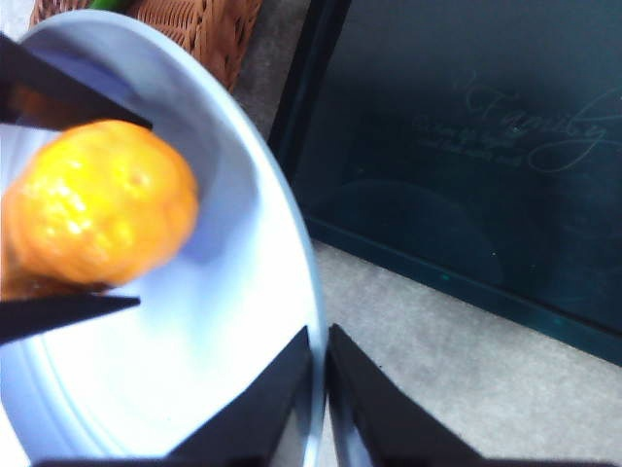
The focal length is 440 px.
What is the distance between the camera and the surface at [428, 138]? Answer: 8.6 in.
Report the depth difference of the surface at [439, 186] with respect to the surface at [222, 320]. Answer: 2.7 in.
What is the distance between the camera and the surface at [164, 67]? Answer: 4.8 in.
farther from camera: the surface at [478, 188] or the surface at [127, 74]? Answer: The surface at [478, 188].
Depth to the surface at [252, 99], please. Answer: 11.3 in.
Can you measure the surface at [164, 67] to the surface at [439, 186]? Answer: 5.5 in.
Estimate the distance that separates the surface at [127, 74] and the surface at [252, 99]. Answer: 6.2 in.
How far do you reckon the surface at [222, 320] is from the surface at [428, 138]? Answer: 5.4 in.
